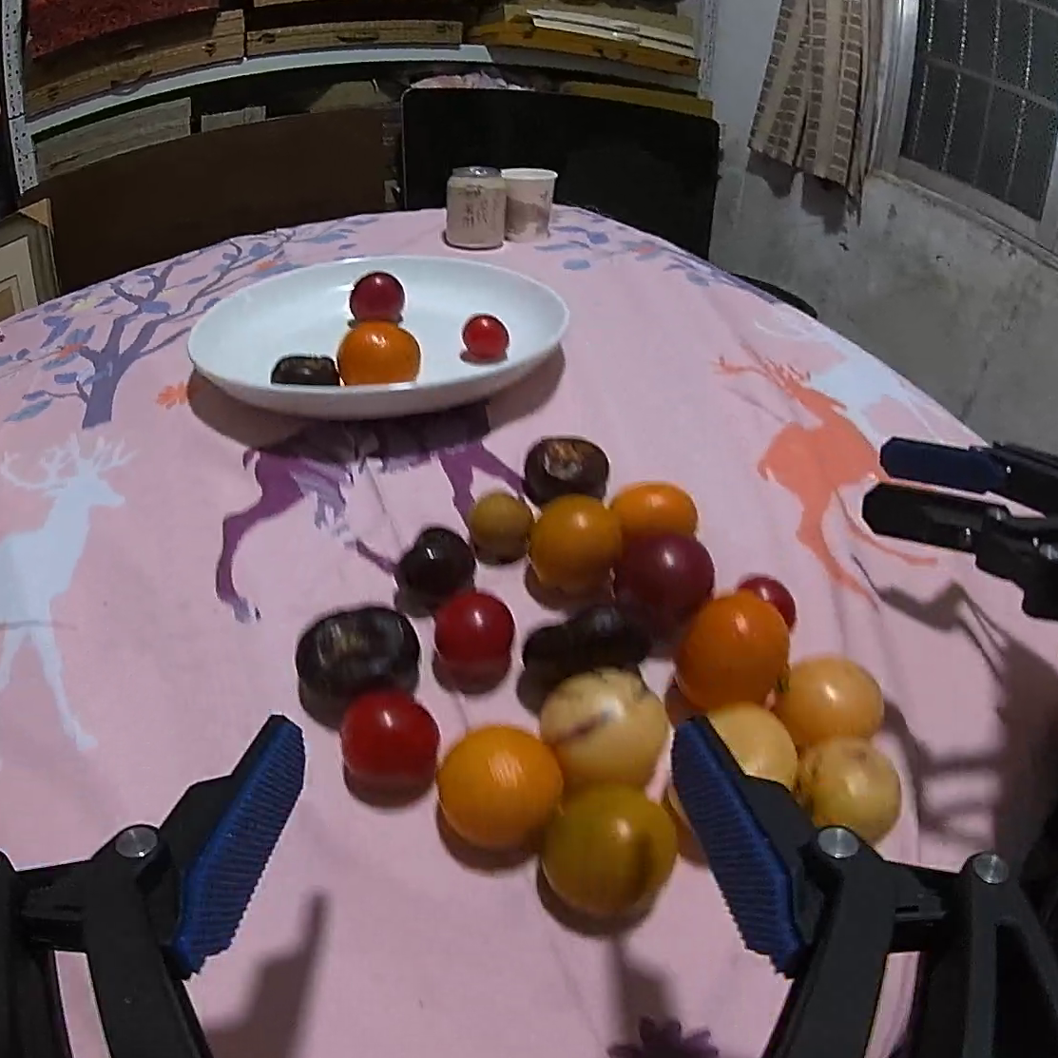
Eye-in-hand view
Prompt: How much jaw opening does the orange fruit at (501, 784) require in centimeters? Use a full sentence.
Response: The estimated width of the orange fruit at (501, 784) is 3.6 cm.

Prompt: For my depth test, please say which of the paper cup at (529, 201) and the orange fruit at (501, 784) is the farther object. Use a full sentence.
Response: Of the two, the paper cup at (529, 201) and the orange fruit at (501, 784), the farther is the paper cup.

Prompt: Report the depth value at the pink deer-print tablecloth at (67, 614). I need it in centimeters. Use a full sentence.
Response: Seen from the camera, the pink deer-print tablecloth at (67, 614) lies at a depth of 21.2 cm.

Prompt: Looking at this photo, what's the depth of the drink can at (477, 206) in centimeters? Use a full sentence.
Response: The distance between the lens and the drink can at (477, 206) is 53.3 cm.

